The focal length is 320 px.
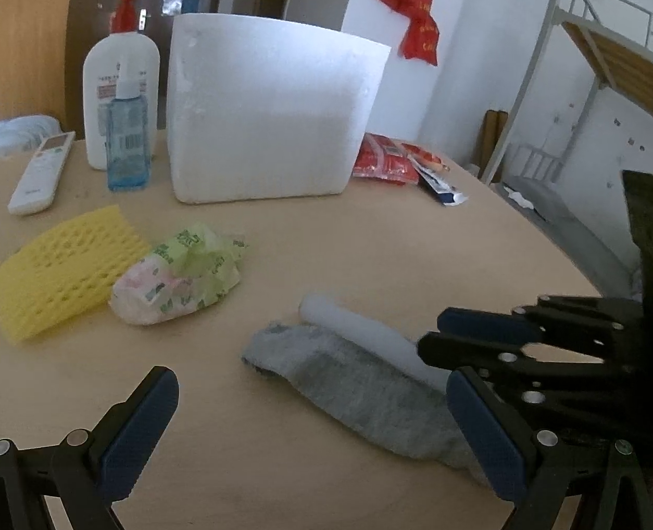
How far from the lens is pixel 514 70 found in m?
1.78

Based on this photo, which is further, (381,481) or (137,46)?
(137,46)

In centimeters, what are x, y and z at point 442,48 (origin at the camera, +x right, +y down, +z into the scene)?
(69.1, -126.3, 146.8)

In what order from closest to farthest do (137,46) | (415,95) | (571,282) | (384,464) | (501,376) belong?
1. (501,376)
2. (384,464)
3. (137,46)
4. (571,282)
5. (415,95)

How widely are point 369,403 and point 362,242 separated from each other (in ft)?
0.49

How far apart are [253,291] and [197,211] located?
9.9 centimetres

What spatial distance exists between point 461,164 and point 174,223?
2.45 m

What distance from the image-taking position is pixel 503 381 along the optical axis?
11.1cm

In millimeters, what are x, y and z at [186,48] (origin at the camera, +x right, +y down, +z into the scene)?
(-92, -148, 165)

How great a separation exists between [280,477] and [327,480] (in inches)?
0.83

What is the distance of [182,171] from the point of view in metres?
0.23

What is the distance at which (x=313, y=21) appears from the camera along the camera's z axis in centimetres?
139.8

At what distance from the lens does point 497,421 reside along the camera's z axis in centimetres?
7.1

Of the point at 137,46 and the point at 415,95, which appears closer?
the point at 137,46

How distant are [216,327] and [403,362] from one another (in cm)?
10.6

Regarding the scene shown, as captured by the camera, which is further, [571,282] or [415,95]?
[415,95]

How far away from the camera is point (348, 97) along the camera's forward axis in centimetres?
24.6

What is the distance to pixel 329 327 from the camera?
17.4 centimetres

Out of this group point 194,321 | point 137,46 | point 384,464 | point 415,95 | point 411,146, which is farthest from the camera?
point 415,95

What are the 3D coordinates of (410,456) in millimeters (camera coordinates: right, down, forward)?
(43, 95, 137)

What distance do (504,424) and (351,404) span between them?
0.09 m

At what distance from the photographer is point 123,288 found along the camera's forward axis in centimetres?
13.9

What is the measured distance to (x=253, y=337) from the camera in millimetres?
166
